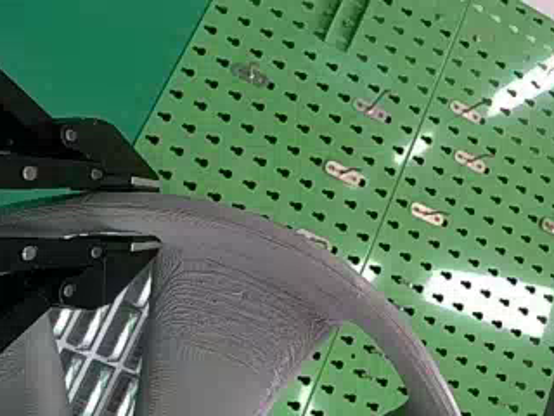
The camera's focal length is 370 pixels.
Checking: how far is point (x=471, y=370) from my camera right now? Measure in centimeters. ~72.9 centimeters
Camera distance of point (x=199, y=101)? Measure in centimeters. ~72.8 centimeters
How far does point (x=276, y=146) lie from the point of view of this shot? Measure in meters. ~0.733 meters
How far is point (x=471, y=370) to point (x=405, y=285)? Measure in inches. ~8.9 inches
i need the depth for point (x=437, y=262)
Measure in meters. ~0.743 meters
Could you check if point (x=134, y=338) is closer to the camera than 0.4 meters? no
